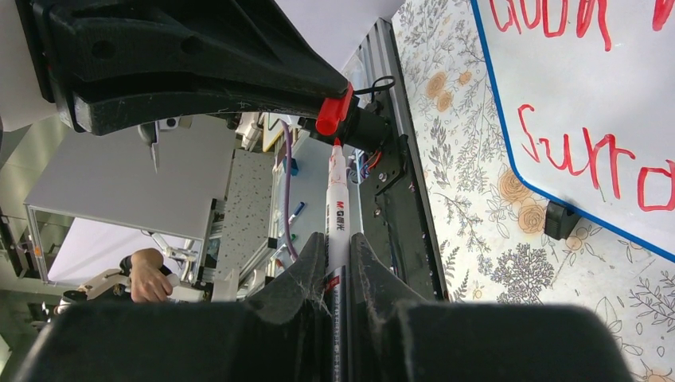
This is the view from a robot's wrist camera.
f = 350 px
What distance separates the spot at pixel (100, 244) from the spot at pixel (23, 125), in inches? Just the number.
130.2

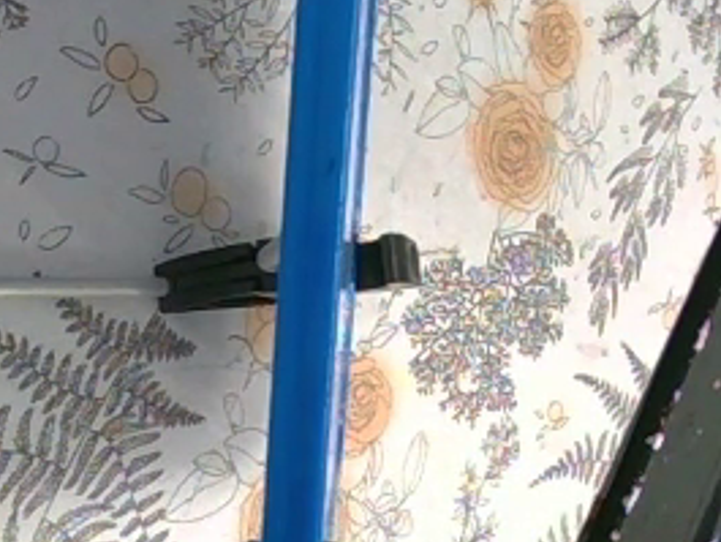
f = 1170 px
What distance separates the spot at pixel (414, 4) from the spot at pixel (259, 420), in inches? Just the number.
5.4

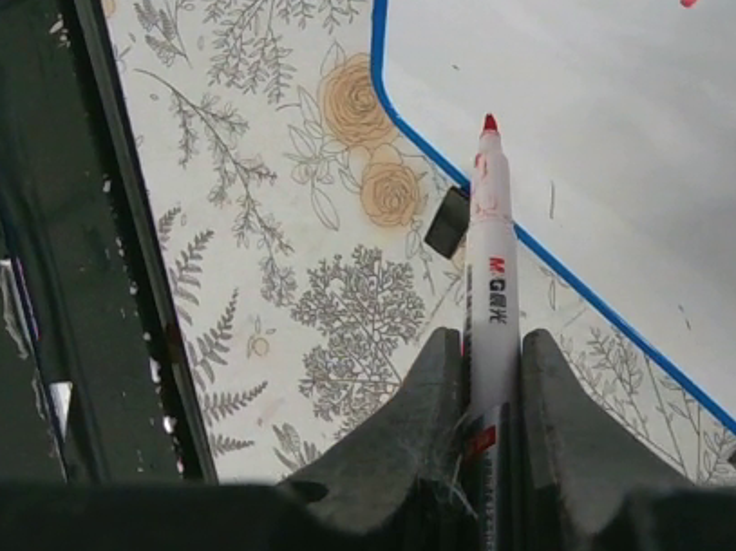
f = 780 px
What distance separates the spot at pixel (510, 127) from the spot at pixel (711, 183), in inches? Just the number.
2.9

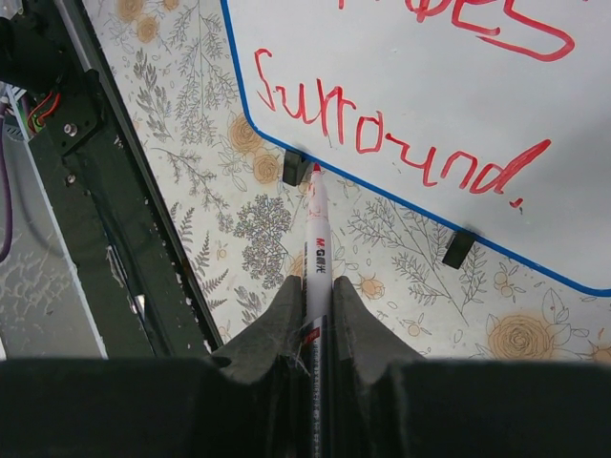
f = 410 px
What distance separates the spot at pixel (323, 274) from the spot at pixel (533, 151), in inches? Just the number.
5.9

